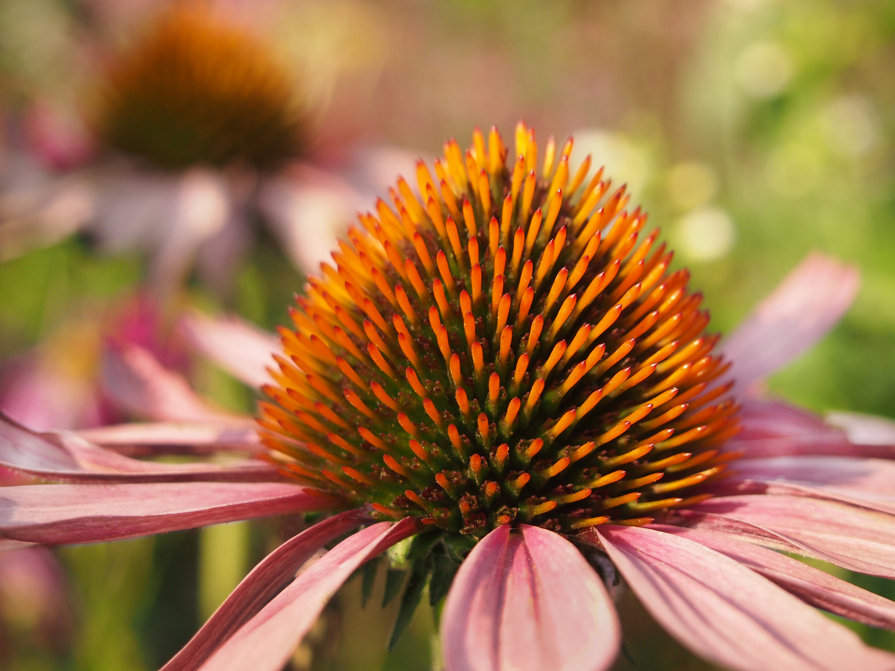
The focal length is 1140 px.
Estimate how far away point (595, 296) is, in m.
0.085
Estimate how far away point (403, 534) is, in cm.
7.6
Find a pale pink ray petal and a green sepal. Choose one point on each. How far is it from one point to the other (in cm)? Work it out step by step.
Pale pink ray petal: at (174, 437), depth ≈ 9.5 cm
Green sepal: at (411, 597), depth ≈ 7.7 cm
Gap across the image ≈ 2.2 cm
Depth gap = 9.5 − 7.7 = 1.8 cm
Straight-line distance = √(gap across the image² + depth gap²) = √(2.2² + 1.8²) = 2.8 cm
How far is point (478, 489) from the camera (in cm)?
7.9
